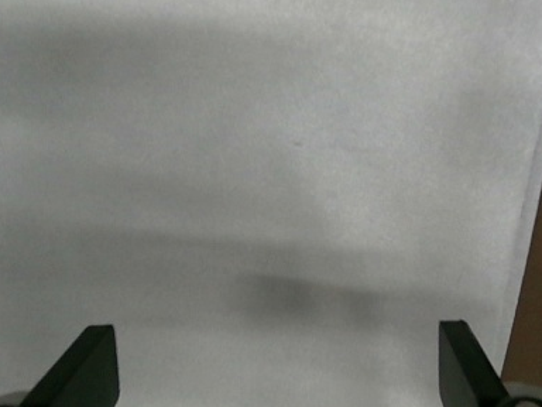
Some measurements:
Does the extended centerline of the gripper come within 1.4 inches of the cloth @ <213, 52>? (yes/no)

no

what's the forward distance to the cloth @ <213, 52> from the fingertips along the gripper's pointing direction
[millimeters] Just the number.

30

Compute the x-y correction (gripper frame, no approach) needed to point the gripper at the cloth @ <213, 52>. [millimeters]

left by 23, up by 83

